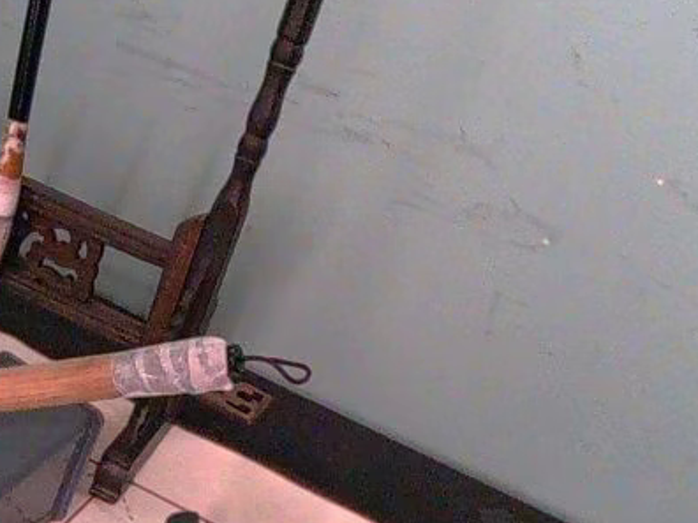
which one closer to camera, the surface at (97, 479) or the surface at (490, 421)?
the surface at (97, 479)
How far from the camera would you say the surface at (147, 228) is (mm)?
about 450mm
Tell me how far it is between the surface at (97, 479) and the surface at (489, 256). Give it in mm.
about 242mm
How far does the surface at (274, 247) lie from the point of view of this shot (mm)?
about 433mm
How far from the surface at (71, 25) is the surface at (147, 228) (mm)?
about 130mm
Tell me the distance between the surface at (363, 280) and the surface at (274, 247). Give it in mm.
about 60mm
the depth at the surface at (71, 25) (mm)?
about 421mm
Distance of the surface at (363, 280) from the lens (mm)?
about 426mm
